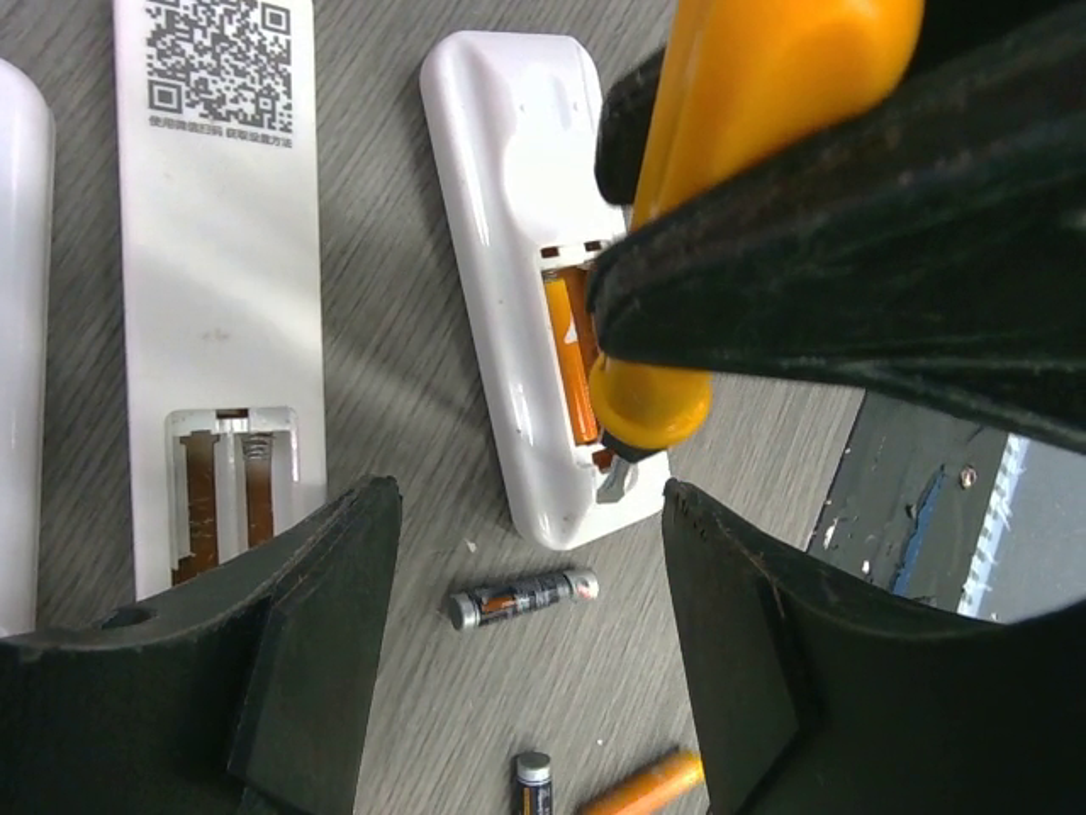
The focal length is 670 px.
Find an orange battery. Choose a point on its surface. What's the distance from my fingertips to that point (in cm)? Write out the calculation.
Where the fingertips would meet: pixel (529, 493), depth ≈ 14.9 cm
Orange battery: pixel (570, 360), depth ≈ 17.1 cm
Forward = object depth - fingertip depth = 17.1 - 14.9 = 2.2 cm
Right of the fingertips ≈ 1.0 cm
Down from the fingertips ≈ -3.1 cm
Straight-line distance = √(forward² + right² + down²) = √(2.2² + 1.0² + (-3.1)²) = 3.9 cm
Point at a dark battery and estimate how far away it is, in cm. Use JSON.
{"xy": [530, 790], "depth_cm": 18.2}
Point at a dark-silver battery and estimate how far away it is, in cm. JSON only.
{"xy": [492, 603], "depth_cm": 17.5}
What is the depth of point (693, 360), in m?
0.07
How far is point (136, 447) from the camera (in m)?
0.12
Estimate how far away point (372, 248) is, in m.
0.16
